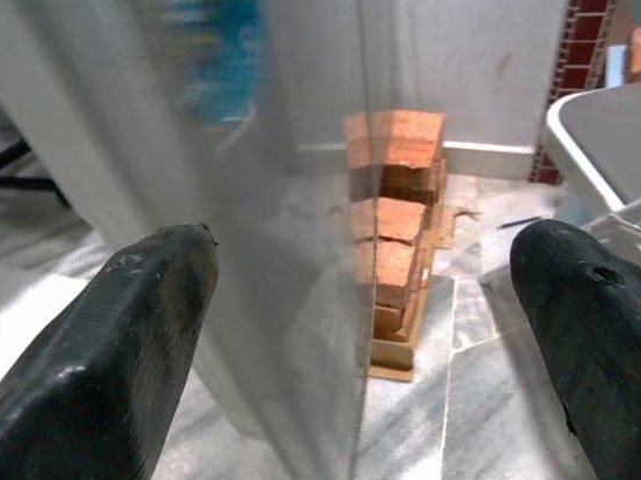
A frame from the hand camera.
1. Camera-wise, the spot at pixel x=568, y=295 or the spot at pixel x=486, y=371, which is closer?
spot at pixel x=568, y=295
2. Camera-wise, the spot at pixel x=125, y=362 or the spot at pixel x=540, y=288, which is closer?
spot at pixel x=125, y=362
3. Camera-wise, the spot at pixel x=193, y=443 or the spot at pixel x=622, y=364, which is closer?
spot at pixel x=622, y=364
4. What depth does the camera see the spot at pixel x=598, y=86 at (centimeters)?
90.2
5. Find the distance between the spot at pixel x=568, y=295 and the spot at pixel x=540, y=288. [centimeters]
1.0
